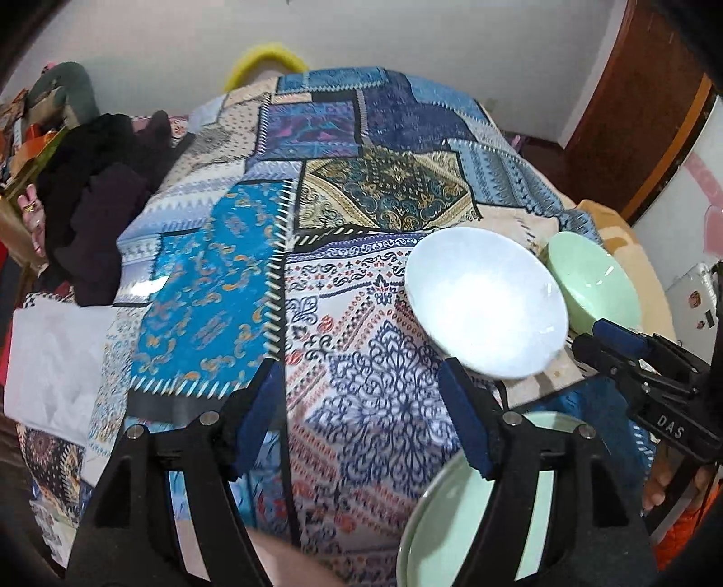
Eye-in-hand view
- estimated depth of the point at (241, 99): 18.5 in
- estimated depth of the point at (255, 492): 5.9 in
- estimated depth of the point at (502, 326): 9.0 in
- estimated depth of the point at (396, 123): 16.9 in
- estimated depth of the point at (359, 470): 6.5 in
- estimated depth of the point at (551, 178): 56.7 in
